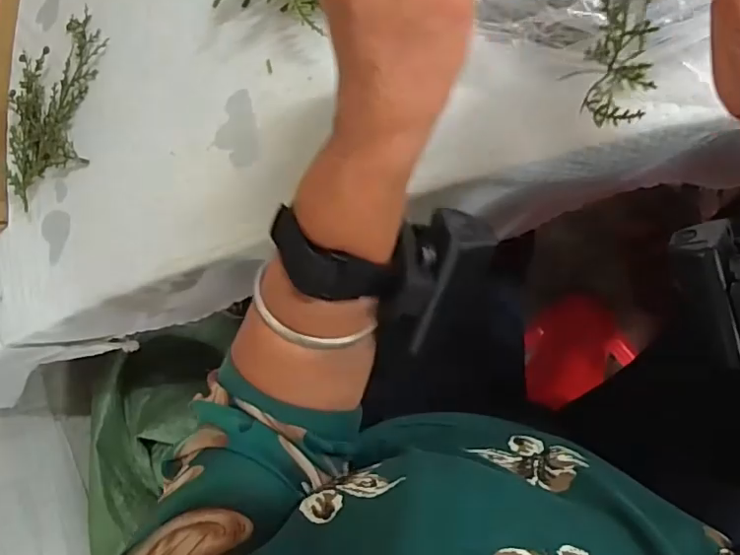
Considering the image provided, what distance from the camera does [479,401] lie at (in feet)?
1.83

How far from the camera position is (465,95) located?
1.104 feet

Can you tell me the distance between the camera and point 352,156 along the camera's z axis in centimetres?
22.9

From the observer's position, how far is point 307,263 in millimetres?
269

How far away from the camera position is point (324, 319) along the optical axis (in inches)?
11.35

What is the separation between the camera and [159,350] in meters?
0.92

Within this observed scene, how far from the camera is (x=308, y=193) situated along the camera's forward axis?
0.26m

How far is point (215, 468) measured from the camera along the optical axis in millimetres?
275
